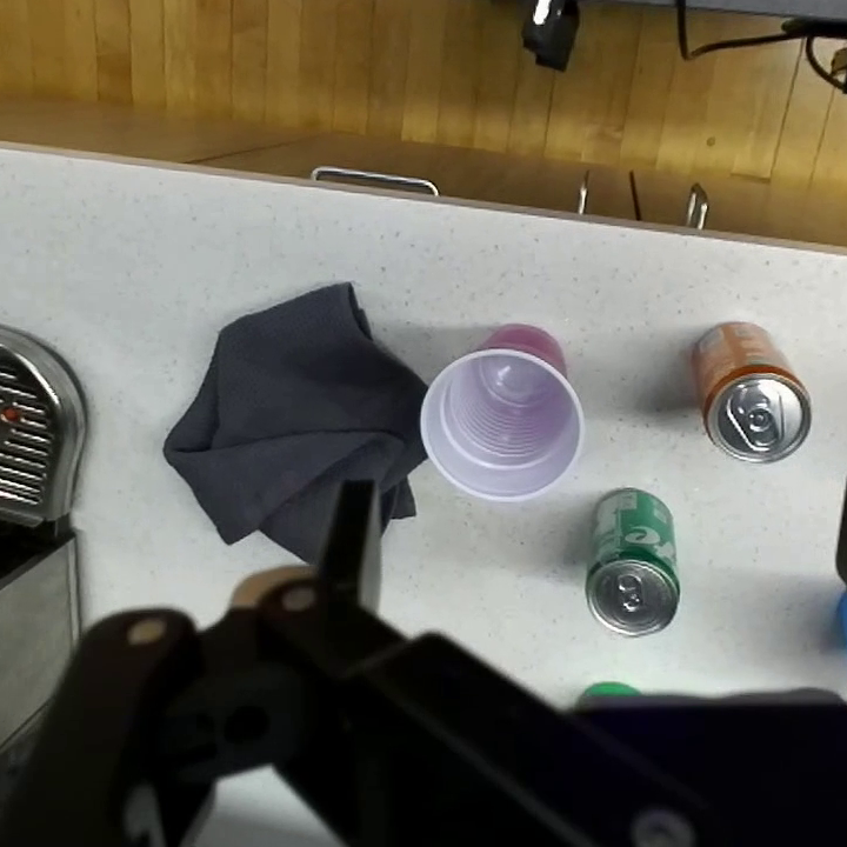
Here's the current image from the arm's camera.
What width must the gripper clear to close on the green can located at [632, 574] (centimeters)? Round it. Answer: 5 centimeters.
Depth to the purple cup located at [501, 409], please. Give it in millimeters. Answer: 532 millimeters.
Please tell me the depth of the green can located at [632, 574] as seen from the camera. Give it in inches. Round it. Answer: 20 inches.
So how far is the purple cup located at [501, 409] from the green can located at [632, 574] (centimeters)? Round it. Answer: 13 centimeters.
